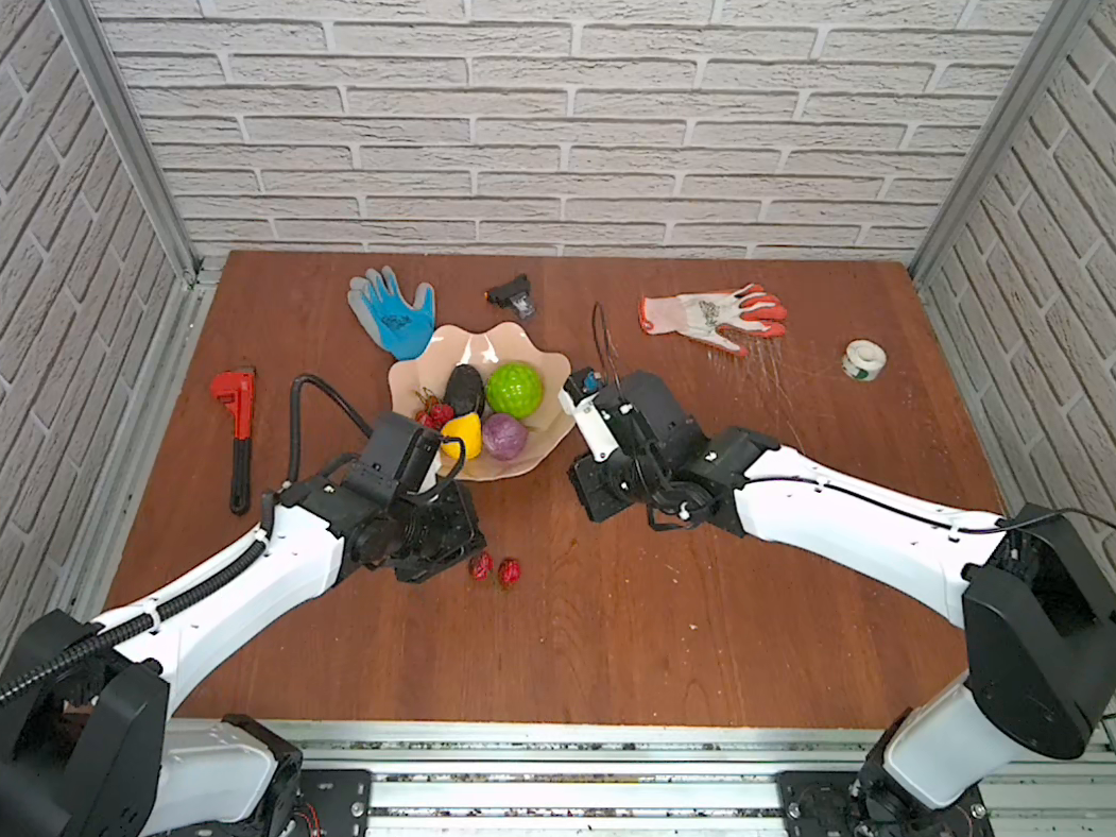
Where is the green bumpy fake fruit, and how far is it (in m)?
(515, 390), 0.994 m
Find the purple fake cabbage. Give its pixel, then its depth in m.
(504, 437), 0.967 m
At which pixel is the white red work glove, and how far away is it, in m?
(716, 318), 1.177 m
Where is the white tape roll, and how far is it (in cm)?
(864, 359), 110.5 cm
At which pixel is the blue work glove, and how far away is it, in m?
(401, 329), 1.144 m
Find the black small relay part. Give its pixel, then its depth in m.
(516, 294), 1.187 m
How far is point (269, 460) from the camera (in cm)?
101.4
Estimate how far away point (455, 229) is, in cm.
123.5
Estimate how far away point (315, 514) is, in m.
0.60
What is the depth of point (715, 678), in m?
0.85
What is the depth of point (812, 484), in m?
0.57
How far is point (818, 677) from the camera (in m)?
0.85
